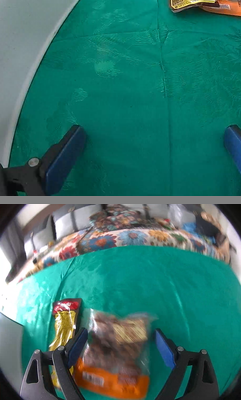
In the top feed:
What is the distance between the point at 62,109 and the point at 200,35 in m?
0.16

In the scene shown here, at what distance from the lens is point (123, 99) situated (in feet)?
0.44

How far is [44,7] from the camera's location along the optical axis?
0.511ft

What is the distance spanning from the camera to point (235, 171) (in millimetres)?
88

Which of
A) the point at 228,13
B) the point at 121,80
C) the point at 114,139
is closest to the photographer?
the point at 114,139

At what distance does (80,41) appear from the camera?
183 millimetres

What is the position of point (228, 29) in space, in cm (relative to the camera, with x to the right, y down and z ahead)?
(13.3, -8.6, 15.8)

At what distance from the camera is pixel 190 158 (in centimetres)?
10.2

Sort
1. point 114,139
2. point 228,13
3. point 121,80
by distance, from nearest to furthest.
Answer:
point 114,139 → point 121,80 → point 228,13

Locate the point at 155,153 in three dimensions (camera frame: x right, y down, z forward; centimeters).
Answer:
(2.4, 4.0, 11.0)

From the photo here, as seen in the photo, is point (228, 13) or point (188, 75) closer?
point (188, 75)

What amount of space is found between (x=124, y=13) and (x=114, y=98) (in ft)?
0.43

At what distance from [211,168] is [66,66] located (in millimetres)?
164

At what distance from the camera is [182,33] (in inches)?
6.45

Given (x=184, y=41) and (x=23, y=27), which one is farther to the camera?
(x=184, y=41)

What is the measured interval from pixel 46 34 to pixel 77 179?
0.16 m

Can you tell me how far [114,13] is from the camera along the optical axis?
203 millimetres

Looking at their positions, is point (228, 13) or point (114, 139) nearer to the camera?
point (114, 139)

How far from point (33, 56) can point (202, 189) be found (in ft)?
0.64

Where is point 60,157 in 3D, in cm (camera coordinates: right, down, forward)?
(-3.6, 3.4, 8.6)

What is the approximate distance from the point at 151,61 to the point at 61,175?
0.12m

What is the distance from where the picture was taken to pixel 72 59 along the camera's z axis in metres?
0.17

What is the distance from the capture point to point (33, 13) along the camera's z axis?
0.465 feet
